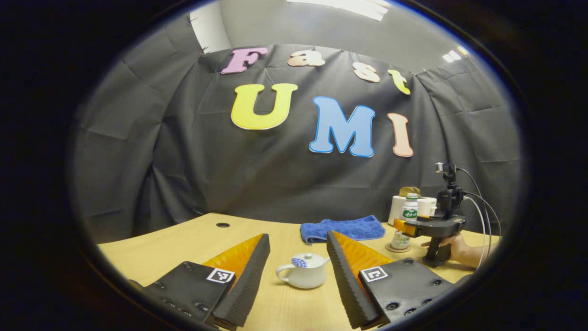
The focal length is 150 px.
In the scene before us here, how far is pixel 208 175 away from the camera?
0.673 metres

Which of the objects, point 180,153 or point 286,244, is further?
point 180,153

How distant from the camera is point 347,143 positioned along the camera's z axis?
697 millimetres

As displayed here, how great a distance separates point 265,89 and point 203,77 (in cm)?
49.0

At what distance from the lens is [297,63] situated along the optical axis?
774mm

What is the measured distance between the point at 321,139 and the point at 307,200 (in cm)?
32.9

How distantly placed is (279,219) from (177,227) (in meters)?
0.486

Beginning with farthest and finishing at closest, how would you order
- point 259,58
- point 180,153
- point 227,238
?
point 259,58 > point 180,153 > point 227,238

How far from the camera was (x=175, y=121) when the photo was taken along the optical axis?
652 millimetres

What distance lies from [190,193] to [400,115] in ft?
4.325

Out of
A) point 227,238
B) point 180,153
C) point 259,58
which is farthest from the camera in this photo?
point 259,58

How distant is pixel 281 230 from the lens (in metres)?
0.603

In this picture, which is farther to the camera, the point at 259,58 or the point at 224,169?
the point at 259,58

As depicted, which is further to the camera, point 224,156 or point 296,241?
point 224,156

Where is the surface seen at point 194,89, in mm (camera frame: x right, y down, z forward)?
(-637, -554, 686)

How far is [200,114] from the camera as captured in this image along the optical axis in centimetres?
68.0

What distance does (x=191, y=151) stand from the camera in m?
0.661

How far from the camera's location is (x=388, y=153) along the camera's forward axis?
694mm

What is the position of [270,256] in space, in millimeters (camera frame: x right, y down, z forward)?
(-71, 305, 374)

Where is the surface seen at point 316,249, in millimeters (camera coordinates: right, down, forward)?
(71, 315, 428)

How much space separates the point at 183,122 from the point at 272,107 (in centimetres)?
52.4

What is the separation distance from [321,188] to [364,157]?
0.276 meters

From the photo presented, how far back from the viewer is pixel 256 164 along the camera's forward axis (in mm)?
685
